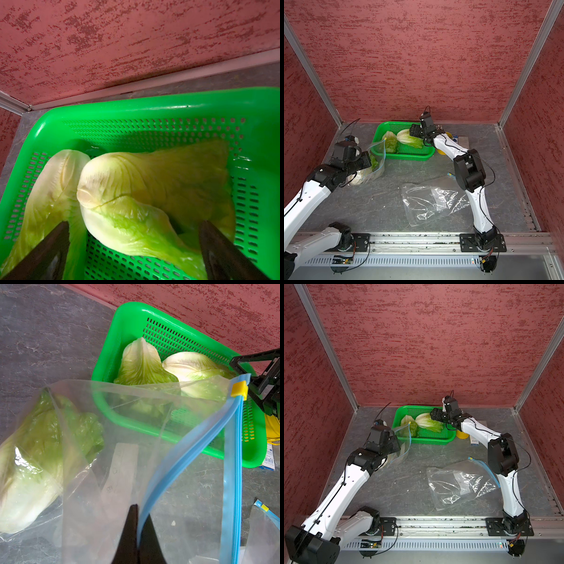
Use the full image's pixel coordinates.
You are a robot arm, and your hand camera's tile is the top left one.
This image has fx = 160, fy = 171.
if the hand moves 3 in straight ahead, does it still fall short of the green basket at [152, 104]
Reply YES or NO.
YES
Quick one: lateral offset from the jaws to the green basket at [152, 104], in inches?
My estimate is 0.8 in right.
